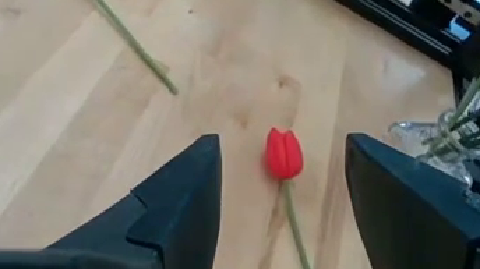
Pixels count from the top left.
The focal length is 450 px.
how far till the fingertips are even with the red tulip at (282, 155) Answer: Around 266 millimeters to go.
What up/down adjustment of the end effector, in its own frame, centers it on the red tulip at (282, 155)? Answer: It's 146 millimeters down in the gripper's frame.
